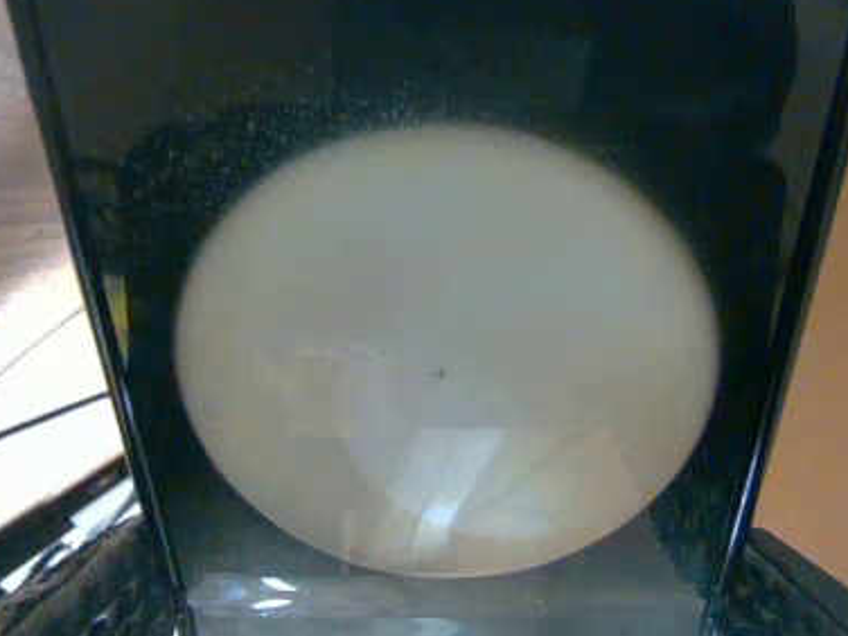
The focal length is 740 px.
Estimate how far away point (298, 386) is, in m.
0.08
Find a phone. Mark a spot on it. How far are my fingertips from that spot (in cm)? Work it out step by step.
Where the fingertips would meet: pixel (452, 563), depth: about 9.5 cm
Phone: pixel (449, 125), depth: about 6.7 cm
Ahead = object depth - fingertip depth = 6.7 - 9.5 = -2.8 cm
Right of the fingertips: about 0.0 cm
Down from the fingertips: about -5.0 cm
Total distance = sqrt(ahead^2 + right^2 + down^2) = sqrt((-2.8)^2 + 0.0^2 + (-5.0)^2) = 5.7 cm
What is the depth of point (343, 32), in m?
0.06
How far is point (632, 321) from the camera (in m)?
0.07
